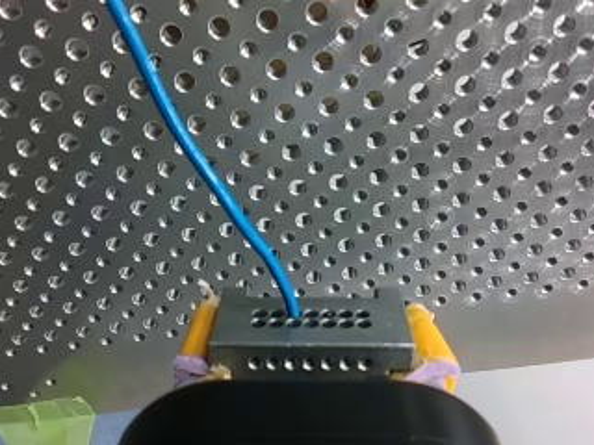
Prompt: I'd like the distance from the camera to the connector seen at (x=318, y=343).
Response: 10.6 centimeters.

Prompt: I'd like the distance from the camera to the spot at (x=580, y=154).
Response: 26.7 centimeters.

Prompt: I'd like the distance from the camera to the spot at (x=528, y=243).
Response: 29.7 centimeters.

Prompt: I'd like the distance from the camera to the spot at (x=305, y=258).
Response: 30.2 centimeters.

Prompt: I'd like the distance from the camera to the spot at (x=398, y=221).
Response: 29.2 centimeters.

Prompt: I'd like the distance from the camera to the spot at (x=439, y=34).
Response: 23.3 centimeters.

